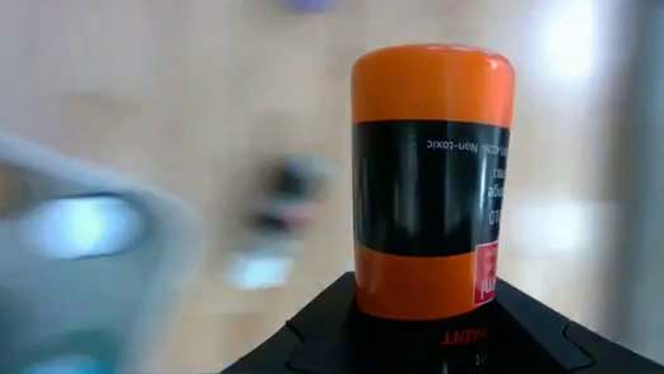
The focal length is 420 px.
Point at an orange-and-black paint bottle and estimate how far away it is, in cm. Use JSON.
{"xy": [432, 89], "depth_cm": 7.4}
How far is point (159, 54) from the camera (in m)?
0.28
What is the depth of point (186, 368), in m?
0.30
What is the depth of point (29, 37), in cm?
25.5
